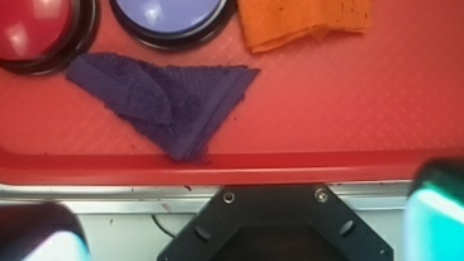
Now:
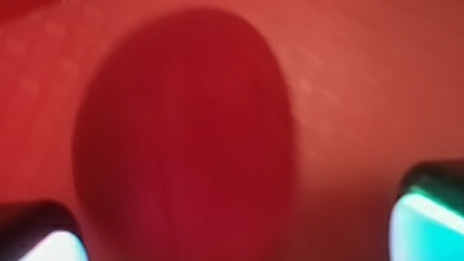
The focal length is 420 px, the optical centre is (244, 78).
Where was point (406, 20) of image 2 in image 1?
out of view
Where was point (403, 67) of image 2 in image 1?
out of view
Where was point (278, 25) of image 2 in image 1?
out of view
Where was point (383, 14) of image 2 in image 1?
out of view
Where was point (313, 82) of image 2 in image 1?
out of view
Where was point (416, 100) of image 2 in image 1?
out of view
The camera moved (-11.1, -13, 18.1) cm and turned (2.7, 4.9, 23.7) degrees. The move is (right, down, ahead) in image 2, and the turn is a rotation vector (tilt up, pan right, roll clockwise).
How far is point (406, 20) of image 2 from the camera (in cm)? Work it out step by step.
Match in image 1: out of view, so can't triangulate
Depth ≈ 11.7 cm
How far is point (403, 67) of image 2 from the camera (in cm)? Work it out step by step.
Match in image 1: out of view, so can't triangulate
Depth ≈ 11.4 cm
